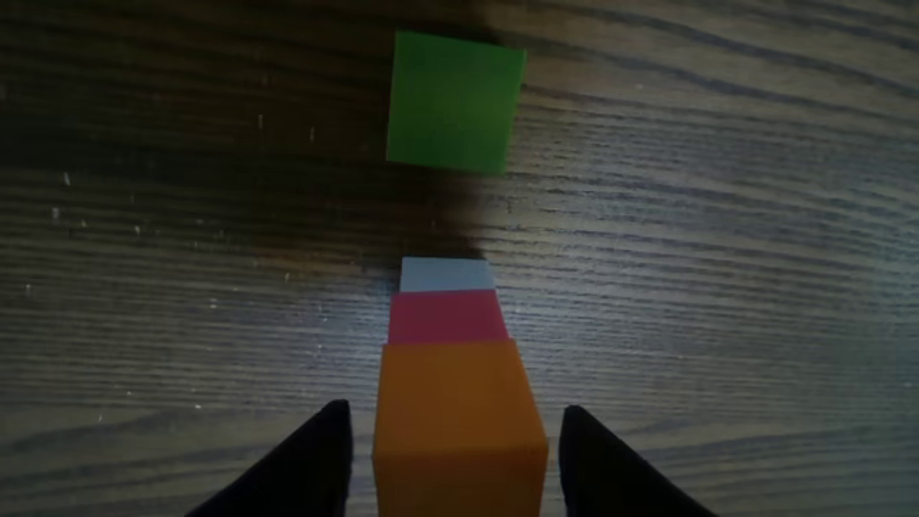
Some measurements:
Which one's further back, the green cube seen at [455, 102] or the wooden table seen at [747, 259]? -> The wooden table, by depth.
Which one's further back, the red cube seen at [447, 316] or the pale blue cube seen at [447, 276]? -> The pale blue cube, by depth.
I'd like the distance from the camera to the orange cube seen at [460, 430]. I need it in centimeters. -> It's about 7.3 cm away.
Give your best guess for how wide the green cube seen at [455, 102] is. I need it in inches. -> Around 1.0 in, I'd say.
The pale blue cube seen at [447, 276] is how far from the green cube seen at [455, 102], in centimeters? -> roughly 5.1 cm
